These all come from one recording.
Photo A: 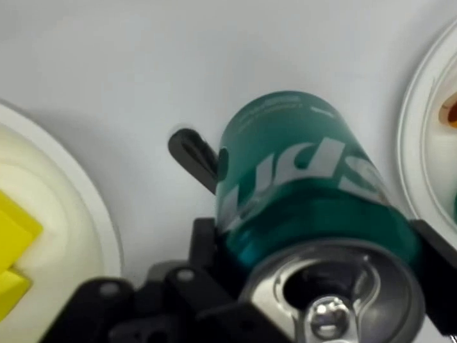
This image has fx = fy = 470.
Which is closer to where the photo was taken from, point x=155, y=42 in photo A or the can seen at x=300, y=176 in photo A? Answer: can seen at x=300, y=176 in photo A
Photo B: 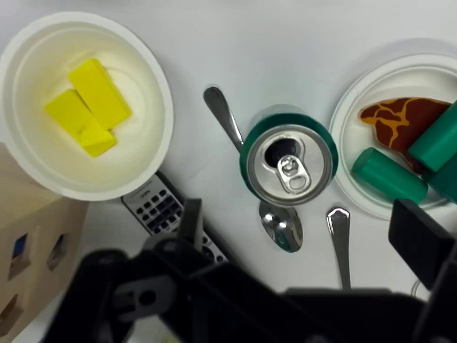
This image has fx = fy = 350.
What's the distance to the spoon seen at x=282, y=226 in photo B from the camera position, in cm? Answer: 33.5
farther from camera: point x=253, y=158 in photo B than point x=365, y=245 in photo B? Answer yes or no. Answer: No.
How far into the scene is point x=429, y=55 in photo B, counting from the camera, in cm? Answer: 29.4
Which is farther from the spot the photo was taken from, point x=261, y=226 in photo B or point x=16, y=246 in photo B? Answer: point x=261, y=226 in photo B
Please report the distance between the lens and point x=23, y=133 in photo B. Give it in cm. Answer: 30.8
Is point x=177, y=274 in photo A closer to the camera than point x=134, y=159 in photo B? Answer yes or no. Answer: Yes.
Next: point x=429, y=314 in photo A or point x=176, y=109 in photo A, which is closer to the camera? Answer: point x=429, y=314 in photo A
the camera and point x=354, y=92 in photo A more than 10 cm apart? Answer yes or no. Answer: Yes.
